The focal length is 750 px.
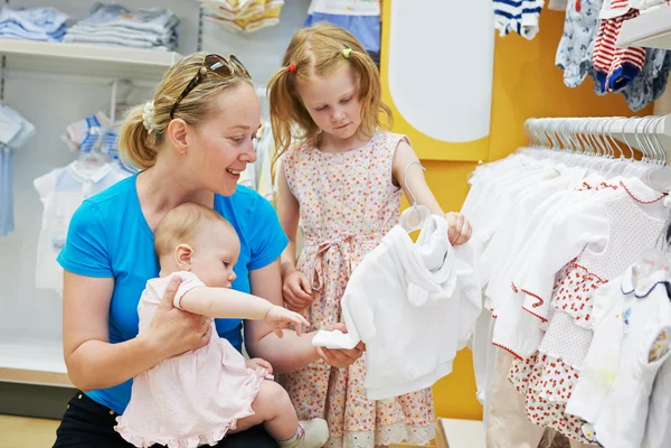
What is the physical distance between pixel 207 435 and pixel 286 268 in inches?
21.1

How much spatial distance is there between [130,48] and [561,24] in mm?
1717

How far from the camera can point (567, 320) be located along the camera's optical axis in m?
1.45

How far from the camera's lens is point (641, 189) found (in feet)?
4.59

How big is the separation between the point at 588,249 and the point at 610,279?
0.07 meters

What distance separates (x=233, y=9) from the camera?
10.0 ft

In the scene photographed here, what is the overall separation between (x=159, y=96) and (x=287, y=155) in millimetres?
566

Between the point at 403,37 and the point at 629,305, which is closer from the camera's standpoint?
the point at 629,305

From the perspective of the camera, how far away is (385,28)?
2809 mm

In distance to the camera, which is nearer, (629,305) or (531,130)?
(629,305)

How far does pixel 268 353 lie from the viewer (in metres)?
1.77

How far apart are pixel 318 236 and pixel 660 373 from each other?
1.05 metres

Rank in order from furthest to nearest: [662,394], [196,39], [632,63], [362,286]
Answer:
[196,39] > [632,63] > [362,286] > [662,394]

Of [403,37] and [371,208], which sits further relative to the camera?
[403,37]

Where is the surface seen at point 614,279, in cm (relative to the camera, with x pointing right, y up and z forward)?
(52, -10, 139)

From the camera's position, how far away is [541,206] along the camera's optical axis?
5.40 ft

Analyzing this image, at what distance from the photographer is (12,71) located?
359 cm

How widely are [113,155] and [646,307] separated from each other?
2658 millimetres

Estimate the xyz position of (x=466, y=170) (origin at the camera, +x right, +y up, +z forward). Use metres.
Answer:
(0.50, 0.20, 2.84)

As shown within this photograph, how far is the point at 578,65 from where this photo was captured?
229 centimetres

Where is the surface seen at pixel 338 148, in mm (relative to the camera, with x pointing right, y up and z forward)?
(8, 209, 2088)

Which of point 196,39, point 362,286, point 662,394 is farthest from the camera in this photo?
point 196,39

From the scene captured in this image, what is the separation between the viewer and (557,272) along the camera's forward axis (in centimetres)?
153
